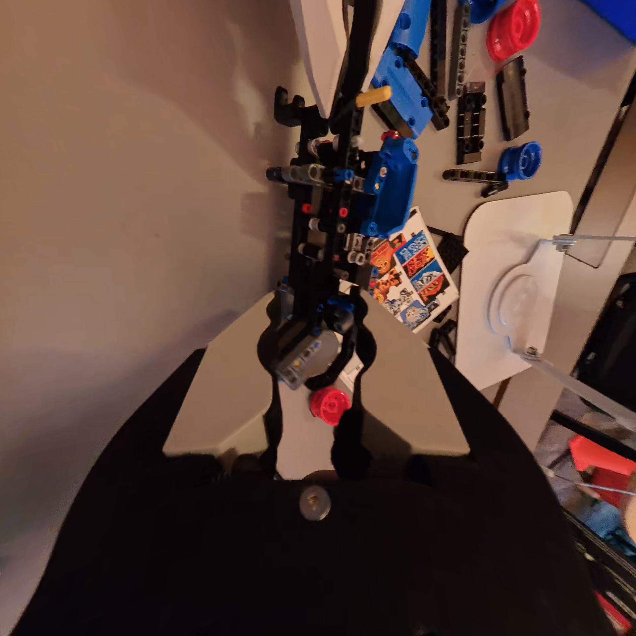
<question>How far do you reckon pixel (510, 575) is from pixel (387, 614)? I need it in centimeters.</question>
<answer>2.0cm.</answer>
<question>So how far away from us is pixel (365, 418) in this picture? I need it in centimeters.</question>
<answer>7.1cm.</answer>
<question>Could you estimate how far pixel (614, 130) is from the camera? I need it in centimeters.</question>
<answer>31.0cm.</answer>
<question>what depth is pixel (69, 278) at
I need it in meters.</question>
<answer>0.155m.</answer>
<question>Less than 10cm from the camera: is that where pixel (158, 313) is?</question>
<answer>No.</answer>
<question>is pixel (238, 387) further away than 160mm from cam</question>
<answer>No.</answer>
